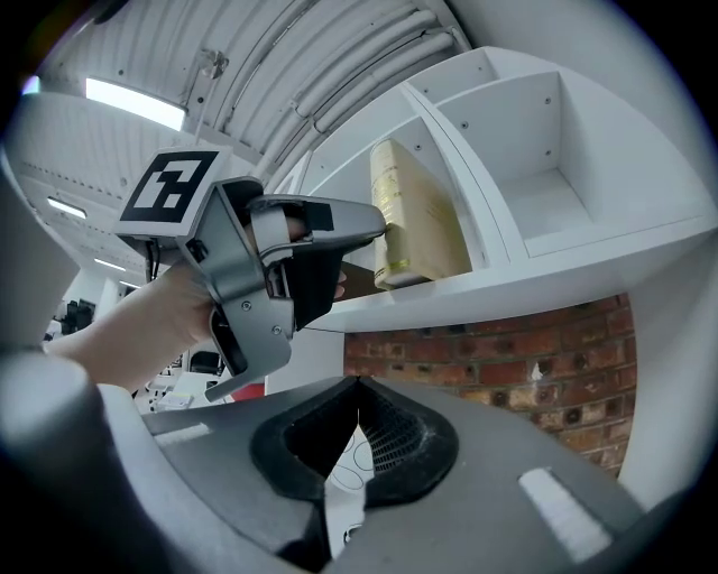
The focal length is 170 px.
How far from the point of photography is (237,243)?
0.09m

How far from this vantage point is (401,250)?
14.2 centimetres

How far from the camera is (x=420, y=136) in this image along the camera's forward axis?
0.25 metres

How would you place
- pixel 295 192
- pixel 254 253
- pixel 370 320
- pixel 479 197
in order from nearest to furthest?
pixel 254 253, pixel 479 197, pixel 370 320, pixel 295 192

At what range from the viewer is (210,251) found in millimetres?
79

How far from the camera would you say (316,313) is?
14.9 cm

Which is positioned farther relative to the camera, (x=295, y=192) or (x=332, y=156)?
(x=332, y=156)

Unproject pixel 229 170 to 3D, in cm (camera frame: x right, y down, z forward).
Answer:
(-148.5, -135.2, 144.7)

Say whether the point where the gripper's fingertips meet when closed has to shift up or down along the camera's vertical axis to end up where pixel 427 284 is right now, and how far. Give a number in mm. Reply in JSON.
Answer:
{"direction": "up", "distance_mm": 56}

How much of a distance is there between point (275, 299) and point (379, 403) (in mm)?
93

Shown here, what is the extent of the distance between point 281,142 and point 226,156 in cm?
71.4

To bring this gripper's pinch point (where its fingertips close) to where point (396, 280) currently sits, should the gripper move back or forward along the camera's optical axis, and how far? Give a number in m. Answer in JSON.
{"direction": "forward", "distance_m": 0.041}

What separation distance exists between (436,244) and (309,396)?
0.17m

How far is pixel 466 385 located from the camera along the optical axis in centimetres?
32.2

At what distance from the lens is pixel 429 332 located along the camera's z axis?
1.374 feet

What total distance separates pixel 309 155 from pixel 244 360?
2.393 ft

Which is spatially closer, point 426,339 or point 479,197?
point 479,197

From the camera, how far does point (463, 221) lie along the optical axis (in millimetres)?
353

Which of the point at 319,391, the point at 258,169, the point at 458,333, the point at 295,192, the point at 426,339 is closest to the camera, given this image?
the point at 319,391

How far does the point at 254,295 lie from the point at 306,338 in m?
0.34

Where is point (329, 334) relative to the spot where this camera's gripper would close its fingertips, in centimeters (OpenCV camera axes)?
(-7.5, 7.9, 36.1)

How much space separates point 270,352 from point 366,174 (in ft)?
1.30

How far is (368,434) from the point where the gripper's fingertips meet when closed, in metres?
0.04

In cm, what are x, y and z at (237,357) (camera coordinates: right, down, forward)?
(-8.8, 5.0, 10.4)

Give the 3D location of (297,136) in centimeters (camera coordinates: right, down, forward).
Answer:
(-55.2, -138.8, 119.7)

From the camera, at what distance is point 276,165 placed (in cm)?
140.5

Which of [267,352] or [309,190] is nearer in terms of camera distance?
[267,352]
